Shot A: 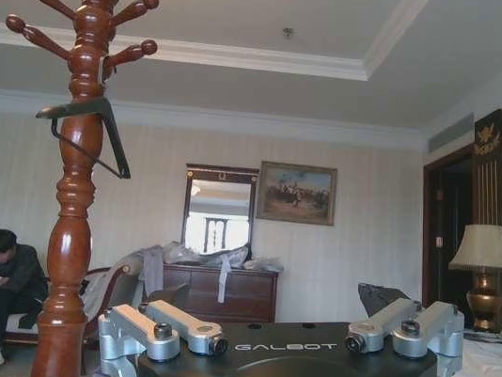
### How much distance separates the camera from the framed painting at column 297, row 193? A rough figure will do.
3.9 metres

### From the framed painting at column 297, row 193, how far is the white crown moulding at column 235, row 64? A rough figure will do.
1.5 metres

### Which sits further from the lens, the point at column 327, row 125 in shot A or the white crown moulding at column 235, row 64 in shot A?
the point at column 327, row 125 in shot A

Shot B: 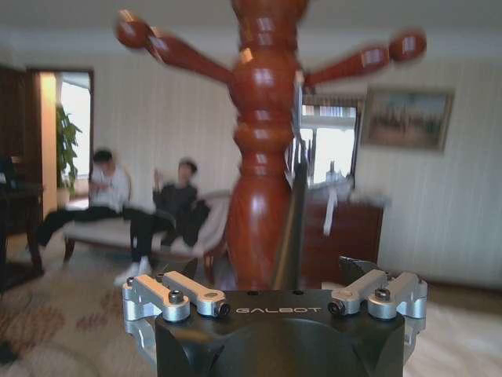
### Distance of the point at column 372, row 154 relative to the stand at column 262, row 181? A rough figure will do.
3.2 metres

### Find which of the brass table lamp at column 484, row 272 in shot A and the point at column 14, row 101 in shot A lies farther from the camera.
the point at column 14, row 101 in shot A

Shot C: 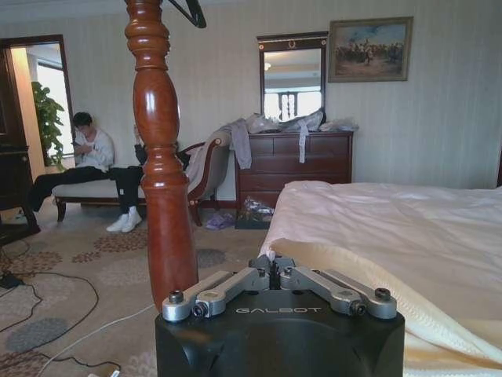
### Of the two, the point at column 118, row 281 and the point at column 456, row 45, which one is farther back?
the point at column 456, row 45

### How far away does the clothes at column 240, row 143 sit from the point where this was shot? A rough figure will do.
3.1 metres

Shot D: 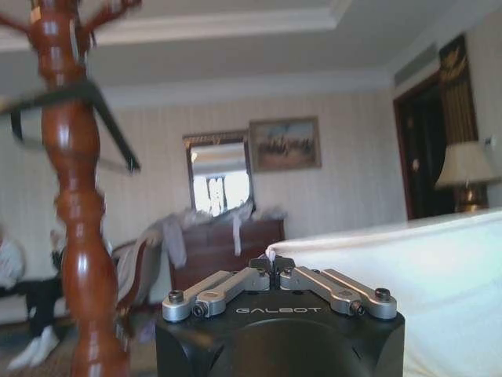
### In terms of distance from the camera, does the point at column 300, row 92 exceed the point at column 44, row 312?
yes

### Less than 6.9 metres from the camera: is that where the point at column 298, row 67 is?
yes

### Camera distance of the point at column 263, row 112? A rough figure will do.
3.6 metres

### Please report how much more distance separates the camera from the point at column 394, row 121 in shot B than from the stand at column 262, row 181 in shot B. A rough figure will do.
2.8 metres

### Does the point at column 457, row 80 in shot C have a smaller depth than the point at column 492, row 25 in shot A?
no

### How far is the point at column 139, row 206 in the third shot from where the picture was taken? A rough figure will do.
3.3 metres

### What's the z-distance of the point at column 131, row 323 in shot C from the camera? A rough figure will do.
1.5 metres

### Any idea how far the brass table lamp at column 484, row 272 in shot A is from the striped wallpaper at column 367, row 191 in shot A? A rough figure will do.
1.6 metres

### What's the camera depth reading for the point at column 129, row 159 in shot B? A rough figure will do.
3.7 metres

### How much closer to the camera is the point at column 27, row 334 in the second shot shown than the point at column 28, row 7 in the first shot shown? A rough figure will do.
0.8 metres

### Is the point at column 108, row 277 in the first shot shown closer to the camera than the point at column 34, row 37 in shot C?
yes

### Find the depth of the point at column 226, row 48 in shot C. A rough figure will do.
3.4 metres

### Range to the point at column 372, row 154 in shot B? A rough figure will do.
3.2 metres

